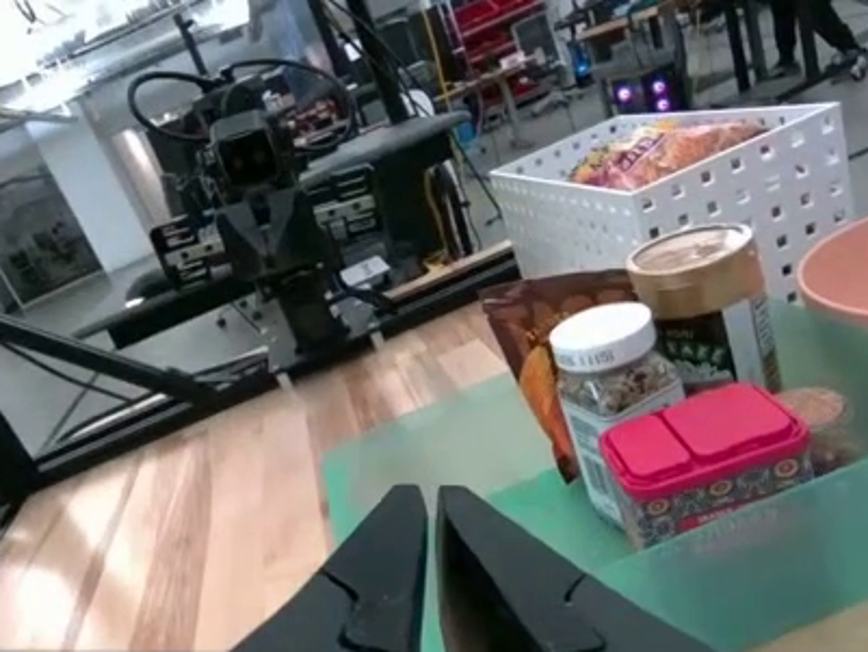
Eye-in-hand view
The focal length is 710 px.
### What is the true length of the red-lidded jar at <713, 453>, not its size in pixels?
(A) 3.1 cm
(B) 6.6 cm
B

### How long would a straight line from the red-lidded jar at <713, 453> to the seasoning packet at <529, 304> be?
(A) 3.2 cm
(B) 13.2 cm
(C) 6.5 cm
B

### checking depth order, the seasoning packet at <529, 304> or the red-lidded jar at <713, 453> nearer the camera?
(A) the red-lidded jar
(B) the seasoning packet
A

